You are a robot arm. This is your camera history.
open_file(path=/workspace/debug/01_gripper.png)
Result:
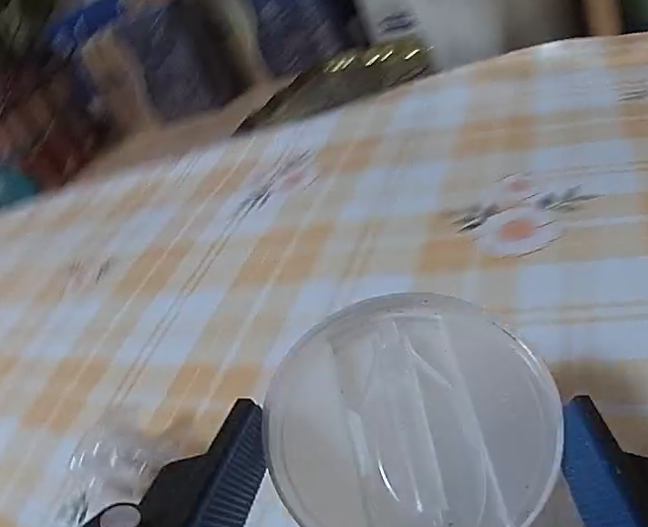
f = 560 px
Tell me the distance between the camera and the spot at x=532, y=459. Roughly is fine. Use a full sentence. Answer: The distance from the camera to the spot at x=532, y=459 is 4 inches.
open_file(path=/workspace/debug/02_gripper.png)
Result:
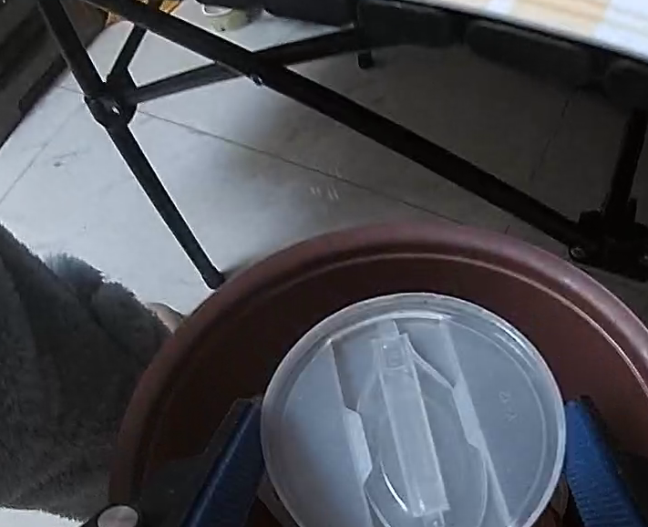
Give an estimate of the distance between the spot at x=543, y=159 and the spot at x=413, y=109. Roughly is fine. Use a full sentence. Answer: The vector from the spot at x=543, y=159 to the spot at x=413, y=109 has a length of 8 inches.
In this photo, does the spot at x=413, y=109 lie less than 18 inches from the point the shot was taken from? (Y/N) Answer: N
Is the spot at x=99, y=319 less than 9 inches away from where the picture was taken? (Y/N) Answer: N
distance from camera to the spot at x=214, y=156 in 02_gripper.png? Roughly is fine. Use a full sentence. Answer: The distance between the lens and the spot at x=214, y=156 in 02_gripper.png is 32 inches.
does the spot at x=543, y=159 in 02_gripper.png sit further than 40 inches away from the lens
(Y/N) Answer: N
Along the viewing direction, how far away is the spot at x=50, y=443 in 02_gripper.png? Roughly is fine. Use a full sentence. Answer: The depth of the spot at x=50, y=443 in 02_gripper.png is 11 inches.
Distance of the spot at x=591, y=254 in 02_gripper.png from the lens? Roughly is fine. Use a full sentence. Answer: The depth at the spot at x=591, y=254 in 02_gripper.png is 11 inches.
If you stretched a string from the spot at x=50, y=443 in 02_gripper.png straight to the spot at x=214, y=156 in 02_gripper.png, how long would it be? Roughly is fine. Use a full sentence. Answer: Between the spot at x=50, y=443 in 02_gripper.png and the spot at x=214, y=156 in 02_gripper.png, the distance is 23 inches.
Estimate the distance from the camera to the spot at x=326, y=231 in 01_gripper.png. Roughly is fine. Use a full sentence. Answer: The spot at x=326, y=231 in 01_gripper.png has a depth from the camera of 12 inches.
